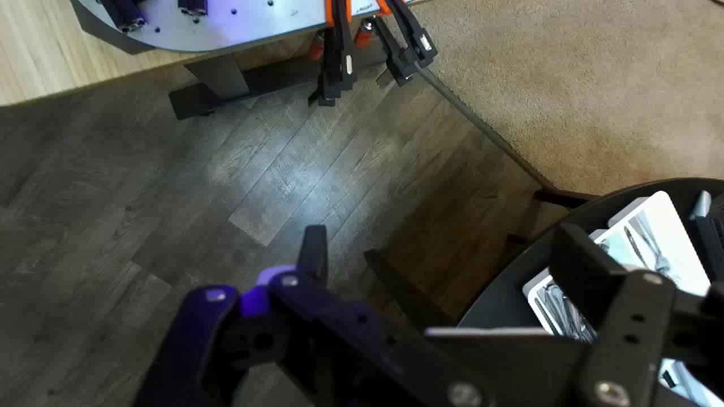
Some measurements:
Camera distance of the surface at x=581, y=128?
1: 4.7 feet 2: 0.5 feet 3: 1.1 feet 4: 2.3 feet
Answer: 1
Camera distance of the surface at x=489, y=172?
1: 1.3 feet 2: 4.7 feet 3: 1.9 feet 4: 3.0 feet
Answer: 2
Camera distance of the surface at x=171, y=186?
1: 1.1 feet 2: 4.0 feet 3: 7.7 feet 4: 2.1 feet
Answer: 2
